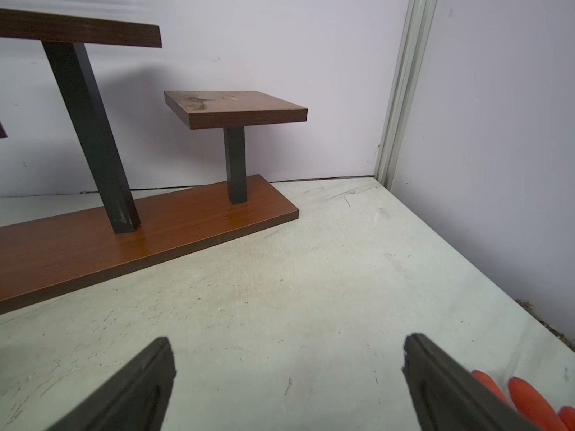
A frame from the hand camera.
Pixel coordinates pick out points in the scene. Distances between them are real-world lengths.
Give an estimate of the distance between pixel <12, 89> and pixel <294, 395>. No need to be exact.
559 millimetres
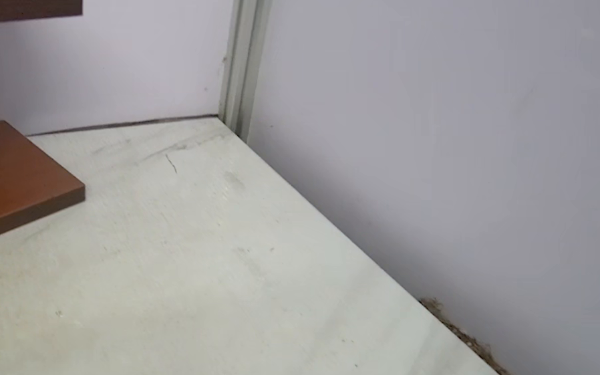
Give an estimate of the distance between pixel <277, 255> and pixel <280, 222>. No need to be exact.
51 millimetres
